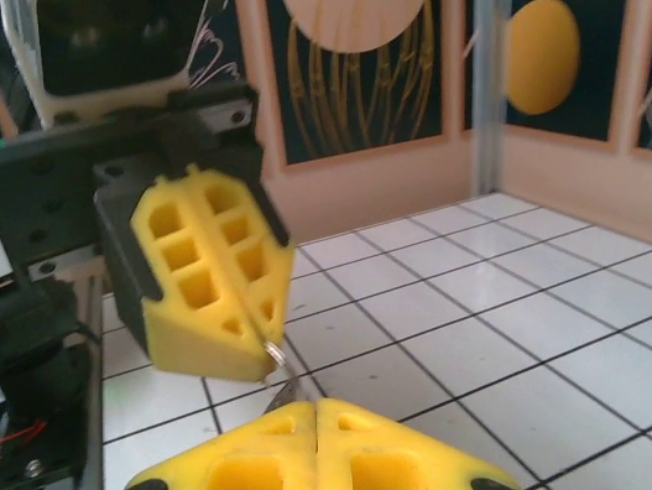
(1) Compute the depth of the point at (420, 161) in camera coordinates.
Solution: 90.9 cm
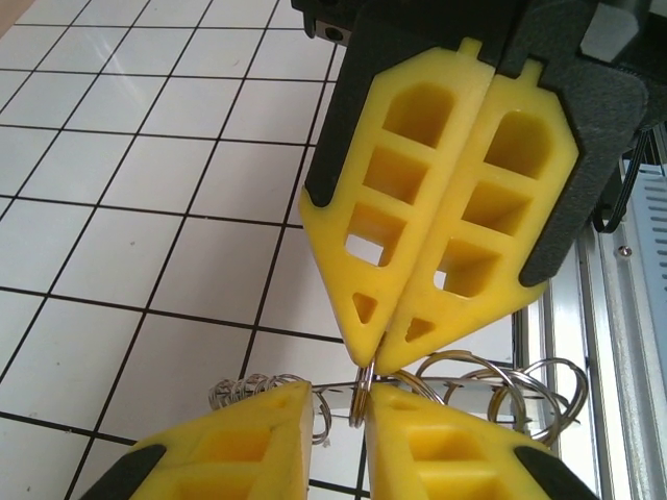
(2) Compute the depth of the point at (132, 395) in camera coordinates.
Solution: 31.7 cm
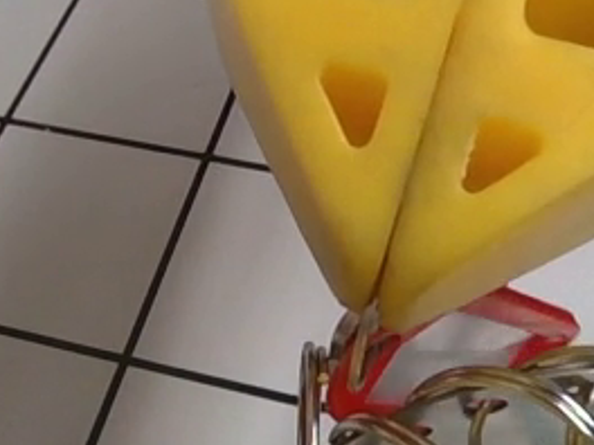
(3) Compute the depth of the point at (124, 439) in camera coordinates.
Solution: 32.4 cm
